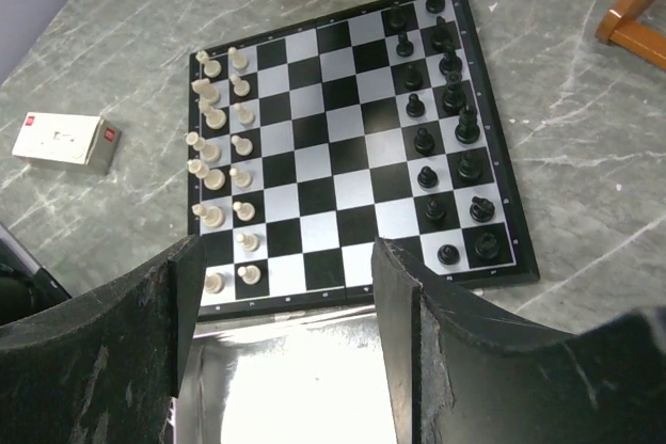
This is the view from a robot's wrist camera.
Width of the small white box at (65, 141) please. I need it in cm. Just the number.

6.0

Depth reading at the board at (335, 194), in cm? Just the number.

39.4

